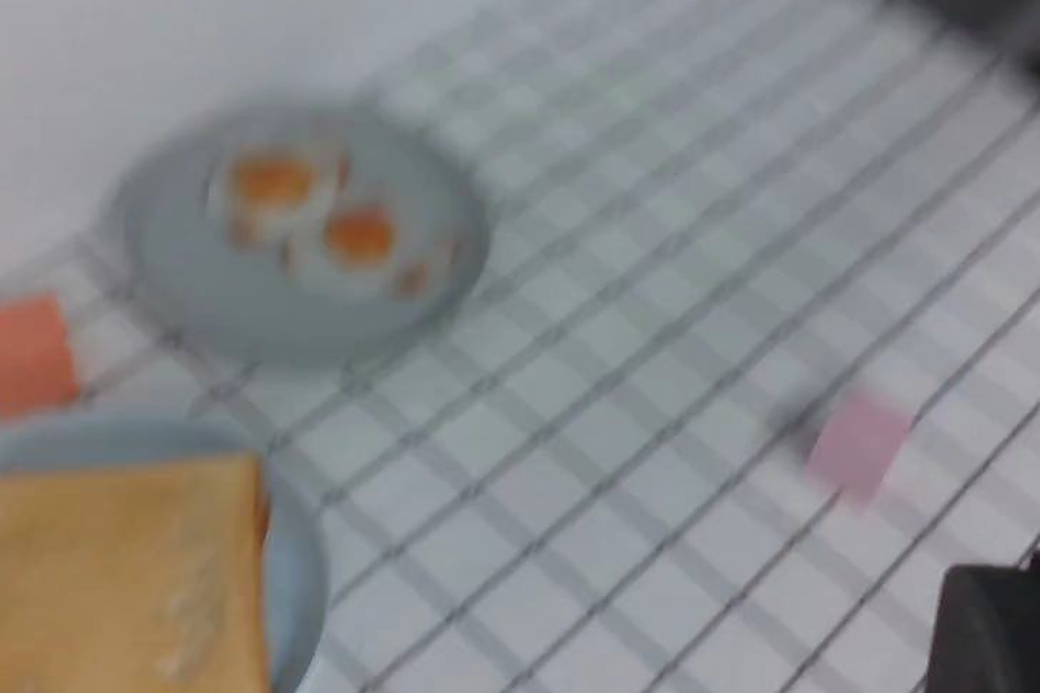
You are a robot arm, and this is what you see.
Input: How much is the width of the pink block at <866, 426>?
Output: My estimate is 3.5 cm.
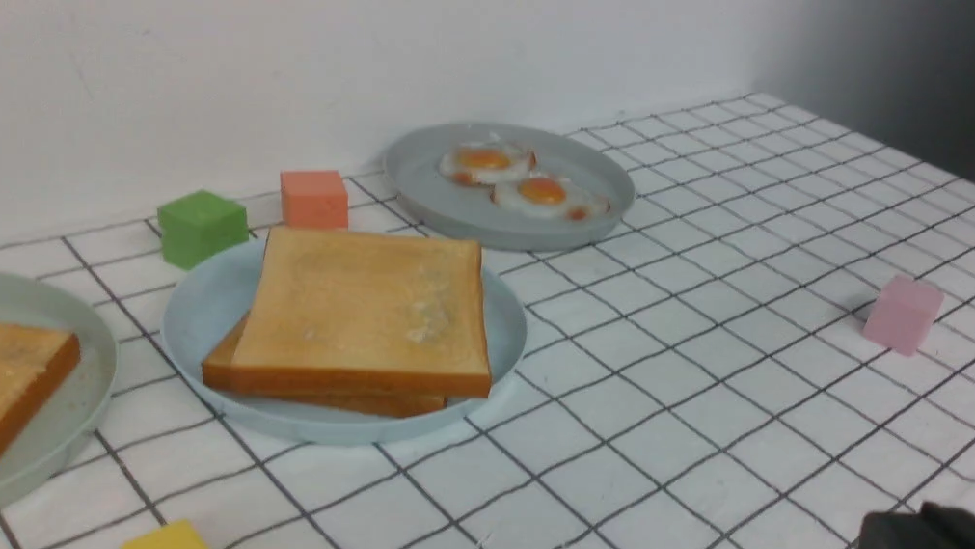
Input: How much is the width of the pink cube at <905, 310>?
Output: My estimate is 3.7 cm.
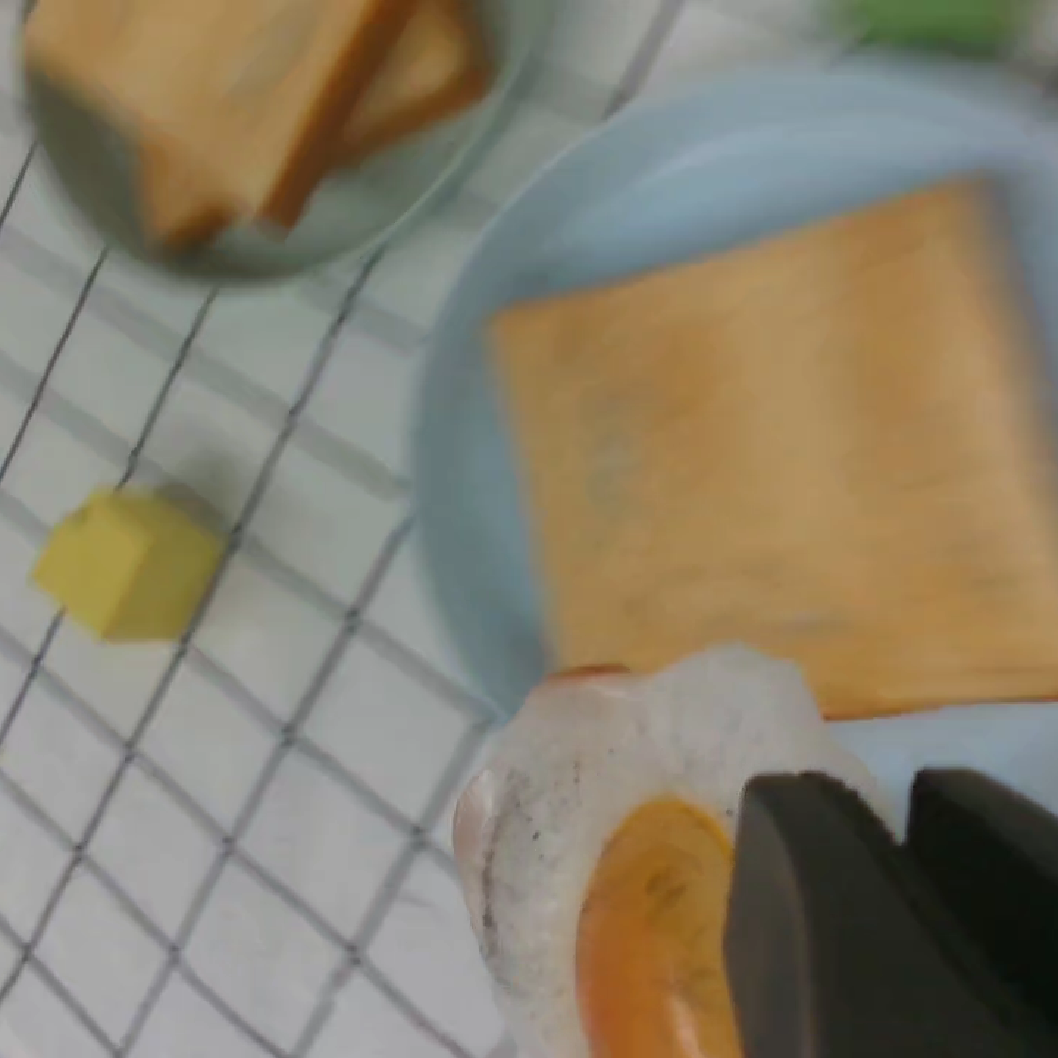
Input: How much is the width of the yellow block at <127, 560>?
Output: My estimate is 4.8 cm.
